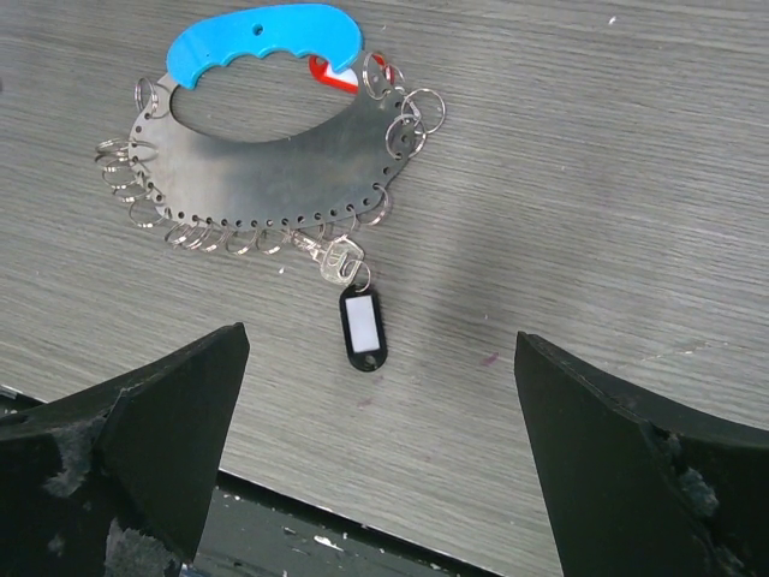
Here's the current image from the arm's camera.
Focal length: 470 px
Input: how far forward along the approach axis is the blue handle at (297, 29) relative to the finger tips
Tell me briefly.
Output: Estimated 186 mm.
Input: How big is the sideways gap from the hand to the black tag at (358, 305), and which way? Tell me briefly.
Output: Estimate: 13 mm left.
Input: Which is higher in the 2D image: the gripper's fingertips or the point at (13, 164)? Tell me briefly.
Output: The point at (13, 164) is higher in the 2D image.
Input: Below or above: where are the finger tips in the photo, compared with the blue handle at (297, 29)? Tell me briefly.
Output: The finger tips appear below the blue handle at (297, 29) in the photo.
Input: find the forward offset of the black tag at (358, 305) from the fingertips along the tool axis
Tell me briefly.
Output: Close to 74 mm.
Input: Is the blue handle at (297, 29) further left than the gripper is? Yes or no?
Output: Yes.
